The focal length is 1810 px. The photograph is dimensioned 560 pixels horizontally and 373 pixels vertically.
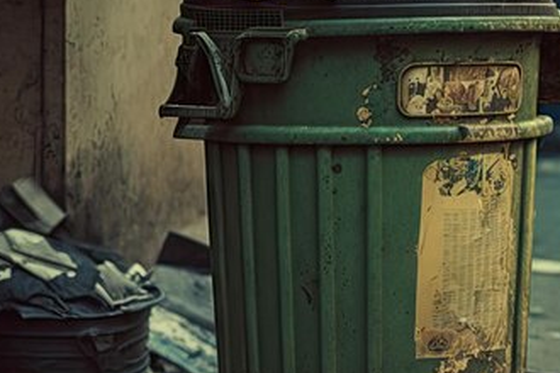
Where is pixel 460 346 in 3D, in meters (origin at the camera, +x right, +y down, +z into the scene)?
(0.46, 0.41, 4.58)

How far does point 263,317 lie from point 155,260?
108 inches

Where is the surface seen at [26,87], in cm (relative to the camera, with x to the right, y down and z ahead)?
(-85, -33, 613)

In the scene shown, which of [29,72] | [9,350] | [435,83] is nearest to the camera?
[435,83]

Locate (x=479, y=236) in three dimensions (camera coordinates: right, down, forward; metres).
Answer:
(0.50, 0.13, 4.54)

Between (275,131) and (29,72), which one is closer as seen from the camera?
(275,131)

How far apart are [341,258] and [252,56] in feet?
1.78

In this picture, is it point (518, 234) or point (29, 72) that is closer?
point (518, 234)

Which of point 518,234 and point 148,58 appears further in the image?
point 148,58

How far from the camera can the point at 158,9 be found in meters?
7.24

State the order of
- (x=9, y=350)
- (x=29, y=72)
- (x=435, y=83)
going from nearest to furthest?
(x=435, y=83) < (x=9, y=350) < (x=29, y=72)

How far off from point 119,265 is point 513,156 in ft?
5.11

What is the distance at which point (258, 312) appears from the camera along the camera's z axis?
4.61 metres

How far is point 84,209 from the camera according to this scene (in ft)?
20.8

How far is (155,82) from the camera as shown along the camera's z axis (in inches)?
282

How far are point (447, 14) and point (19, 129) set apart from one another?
7.10 ft

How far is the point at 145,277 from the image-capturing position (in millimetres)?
5685

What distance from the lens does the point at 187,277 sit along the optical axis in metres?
7.19

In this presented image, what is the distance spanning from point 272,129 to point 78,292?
109 centimetres

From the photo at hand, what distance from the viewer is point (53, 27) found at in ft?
20.1

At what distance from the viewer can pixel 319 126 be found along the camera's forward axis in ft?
14.5

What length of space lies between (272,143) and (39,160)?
6.11 feet

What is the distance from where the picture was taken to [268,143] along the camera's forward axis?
447 centimetres
